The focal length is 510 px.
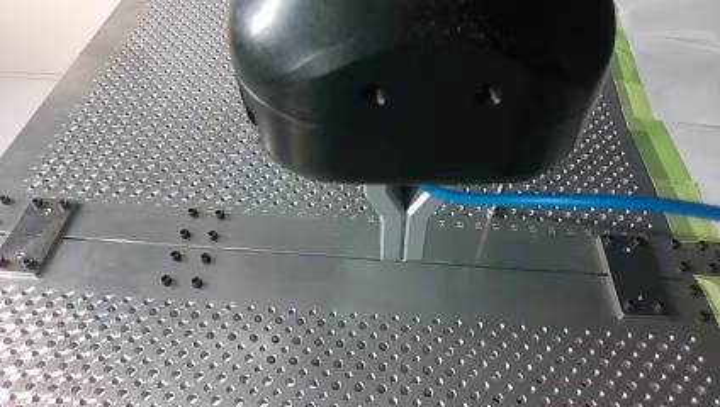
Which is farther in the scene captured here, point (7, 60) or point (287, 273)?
point (7, 60)

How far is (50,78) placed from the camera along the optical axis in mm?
1803

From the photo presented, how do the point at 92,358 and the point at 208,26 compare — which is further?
the point at 208,26

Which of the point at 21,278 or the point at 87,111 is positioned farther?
the point at 87,111

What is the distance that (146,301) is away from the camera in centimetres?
50.2

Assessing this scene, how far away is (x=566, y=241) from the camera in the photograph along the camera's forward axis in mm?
562

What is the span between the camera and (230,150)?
2.113 feet

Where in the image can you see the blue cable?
[552,202]

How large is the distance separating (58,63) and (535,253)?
181.6cm

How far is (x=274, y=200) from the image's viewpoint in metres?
0.590

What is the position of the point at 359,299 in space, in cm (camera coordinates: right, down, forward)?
(-0.7, 7.9, 50.7)

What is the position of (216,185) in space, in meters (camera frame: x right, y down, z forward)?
(-0.175, -0.040, 0.604)

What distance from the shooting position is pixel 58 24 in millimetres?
1649

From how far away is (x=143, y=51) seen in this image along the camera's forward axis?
0.779 metres

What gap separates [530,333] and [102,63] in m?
0.690

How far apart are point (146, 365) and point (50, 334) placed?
0.328ft

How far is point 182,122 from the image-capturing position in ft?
2.218

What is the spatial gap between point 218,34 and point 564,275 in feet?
2.062
